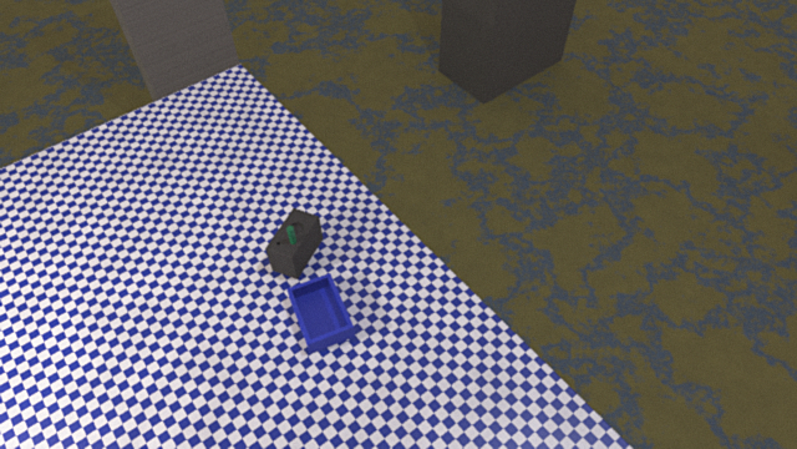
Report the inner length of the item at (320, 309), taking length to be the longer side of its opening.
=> around 7.8 centimetres
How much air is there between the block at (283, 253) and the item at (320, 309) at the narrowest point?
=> around 2.5 centimetres
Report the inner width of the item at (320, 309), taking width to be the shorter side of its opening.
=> around 5.0 centimetres
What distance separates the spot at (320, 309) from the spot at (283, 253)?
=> around 8.9 centimetres
